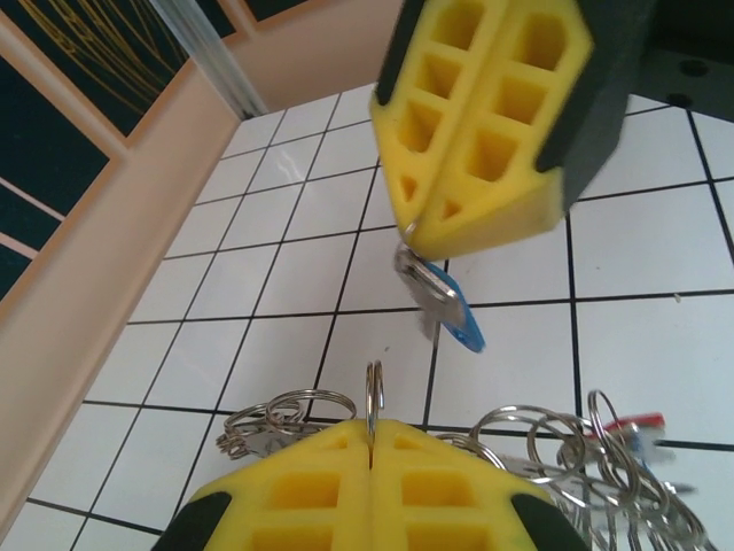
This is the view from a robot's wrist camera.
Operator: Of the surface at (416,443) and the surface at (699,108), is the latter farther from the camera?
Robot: yes
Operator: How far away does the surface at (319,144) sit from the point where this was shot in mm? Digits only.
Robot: 615
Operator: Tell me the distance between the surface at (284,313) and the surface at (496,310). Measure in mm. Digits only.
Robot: 204
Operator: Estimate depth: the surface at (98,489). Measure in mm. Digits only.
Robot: 412
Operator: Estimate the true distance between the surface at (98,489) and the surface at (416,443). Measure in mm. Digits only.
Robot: 450
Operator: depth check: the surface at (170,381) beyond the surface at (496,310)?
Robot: yes
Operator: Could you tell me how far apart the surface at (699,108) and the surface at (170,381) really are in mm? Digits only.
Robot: 466
